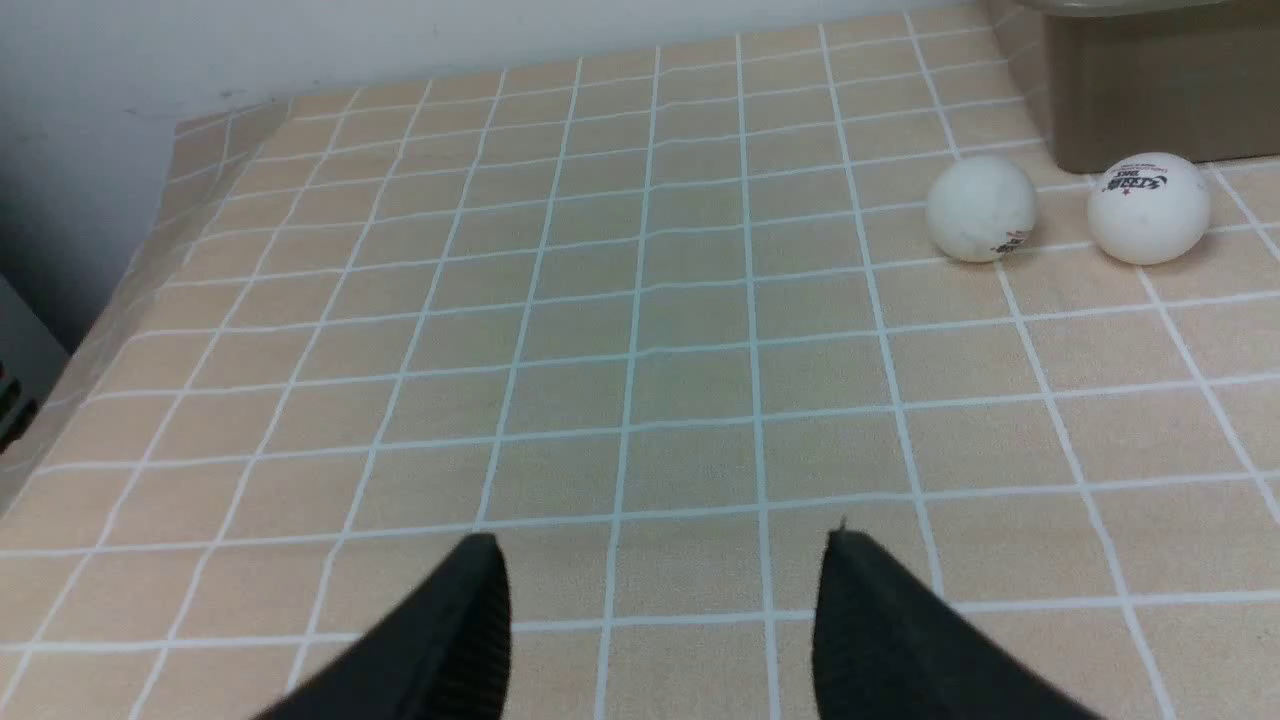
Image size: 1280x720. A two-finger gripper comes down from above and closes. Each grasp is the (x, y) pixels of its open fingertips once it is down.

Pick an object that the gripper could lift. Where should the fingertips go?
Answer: [[908, 238], [1055, 234]]

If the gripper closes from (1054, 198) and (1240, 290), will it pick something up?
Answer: No

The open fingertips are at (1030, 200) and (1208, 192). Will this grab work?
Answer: No

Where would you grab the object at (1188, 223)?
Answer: [[1029, 252], [1253, 229]]

